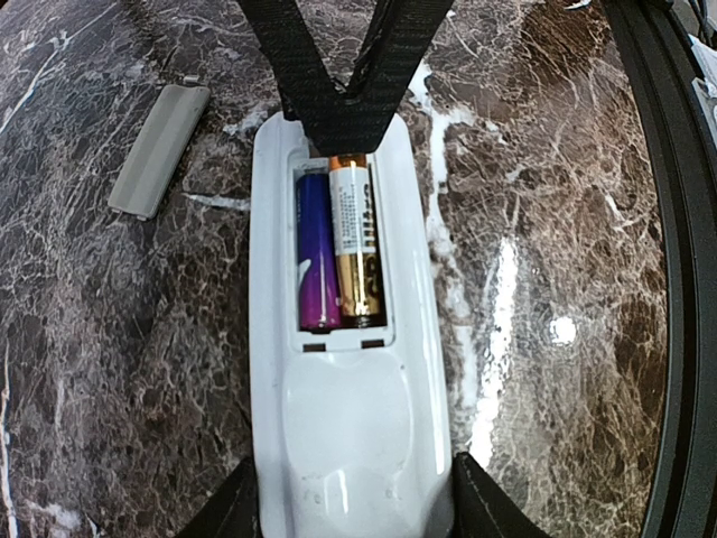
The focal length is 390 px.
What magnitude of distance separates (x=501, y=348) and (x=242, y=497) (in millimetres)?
81

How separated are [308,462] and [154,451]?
0.06 m

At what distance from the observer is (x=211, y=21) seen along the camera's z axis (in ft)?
0.53

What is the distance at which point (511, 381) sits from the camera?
0.339ft

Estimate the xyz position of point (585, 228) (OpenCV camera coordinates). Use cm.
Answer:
(8.4, -1.5, 11.9)

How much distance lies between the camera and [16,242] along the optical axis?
122 millimetres

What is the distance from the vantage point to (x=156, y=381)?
105 millimetres

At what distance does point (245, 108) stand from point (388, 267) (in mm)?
91

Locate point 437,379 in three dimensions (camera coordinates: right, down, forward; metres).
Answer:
(0.021, 0.026, 0.088)

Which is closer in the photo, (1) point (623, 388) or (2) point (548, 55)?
(1) point (623, 388)

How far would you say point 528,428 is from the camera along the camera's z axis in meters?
0.10

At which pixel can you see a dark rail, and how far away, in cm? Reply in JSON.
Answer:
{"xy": [671, 280], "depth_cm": 11.2}

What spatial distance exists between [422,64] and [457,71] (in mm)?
15

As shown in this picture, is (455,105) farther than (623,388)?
Yes

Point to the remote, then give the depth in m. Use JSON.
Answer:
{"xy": [348, 426], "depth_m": 0.082}

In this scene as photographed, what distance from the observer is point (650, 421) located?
96 millimetres

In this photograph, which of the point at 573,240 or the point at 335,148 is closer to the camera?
the point at 335,148

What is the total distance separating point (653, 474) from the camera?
0.294 feet

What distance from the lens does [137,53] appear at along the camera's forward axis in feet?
0.51
